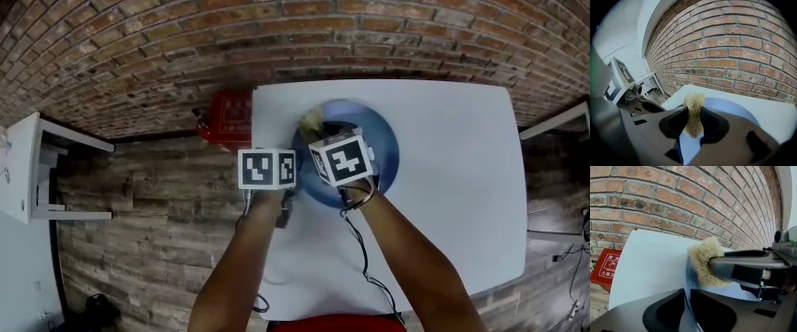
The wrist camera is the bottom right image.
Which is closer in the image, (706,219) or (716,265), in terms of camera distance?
(716,265)

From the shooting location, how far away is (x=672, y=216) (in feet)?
0.993

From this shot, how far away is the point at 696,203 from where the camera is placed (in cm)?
29.8

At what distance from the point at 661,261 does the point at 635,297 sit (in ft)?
0.274

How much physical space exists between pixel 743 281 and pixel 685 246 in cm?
18.1

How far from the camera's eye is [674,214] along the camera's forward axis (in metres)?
0.299

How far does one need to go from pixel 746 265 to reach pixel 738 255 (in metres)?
0.072

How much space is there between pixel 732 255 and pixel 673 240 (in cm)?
16.4

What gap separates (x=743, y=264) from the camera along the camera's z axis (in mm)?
72

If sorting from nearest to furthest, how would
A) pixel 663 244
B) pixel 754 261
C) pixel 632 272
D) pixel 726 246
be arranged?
pixel 754 261 < pixel 632 272 < pixel 663 244 < pixel 726 246

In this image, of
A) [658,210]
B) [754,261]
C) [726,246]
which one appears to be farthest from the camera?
[726,246]

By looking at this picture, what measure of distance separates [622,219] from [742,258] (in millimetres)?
413

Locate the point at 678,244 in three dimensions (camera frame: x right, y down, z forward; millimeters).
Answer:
(-45, -14, 216)

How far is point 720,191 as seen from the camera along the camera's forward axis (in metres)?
0.285

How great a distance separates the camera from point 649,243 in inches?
6.29

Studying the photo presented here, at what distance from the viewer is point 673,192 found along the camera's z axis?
238 mm

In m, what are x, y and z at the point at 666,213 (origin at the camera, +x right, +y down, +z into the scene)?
(-0.115, -0.156, 0.283)

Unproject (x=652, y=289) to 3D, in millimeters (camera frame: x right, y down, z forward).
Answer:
(-66, 65, 95)

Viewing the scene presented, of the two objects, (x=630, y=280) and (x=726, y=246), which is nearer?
(x=630, y=280)

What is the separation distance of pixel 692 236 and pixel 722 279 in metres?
0.328

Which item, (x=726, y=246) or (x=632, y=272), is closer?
(x=632, y=272)

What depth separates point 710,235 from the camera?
460mm

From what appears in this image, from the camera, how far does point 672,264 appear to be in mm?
152
